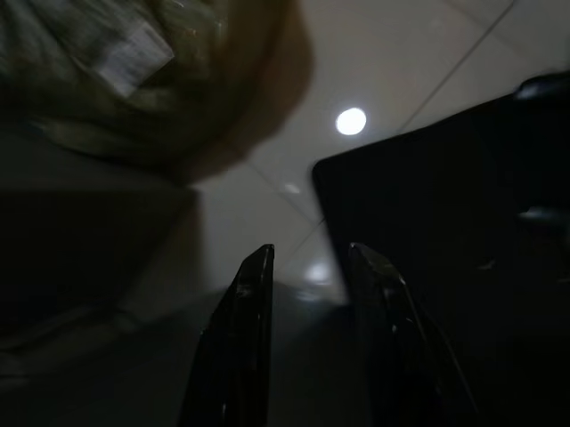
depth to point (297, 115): 842 millimetres.
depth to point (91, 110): 627 millimetres.
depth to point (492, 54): 729 millimetres.
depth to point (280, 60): 842 millimetres.
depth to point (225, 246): 934 millimetres.
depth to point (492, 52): 729 millimetres.
